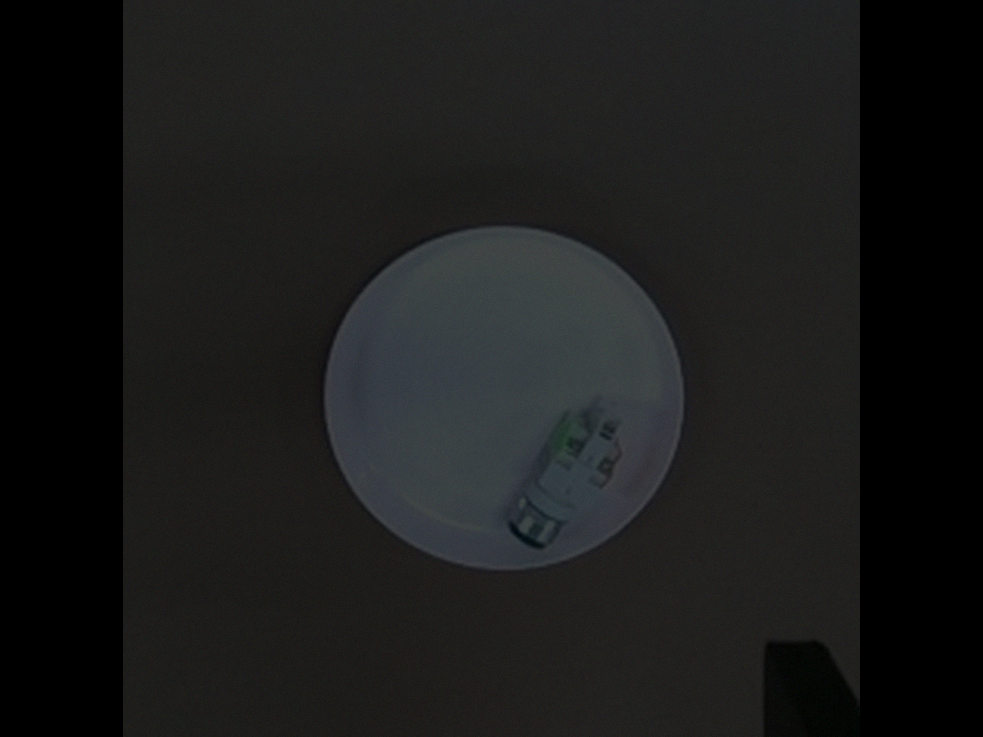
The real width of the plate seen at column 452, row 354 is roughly 0.185 m.
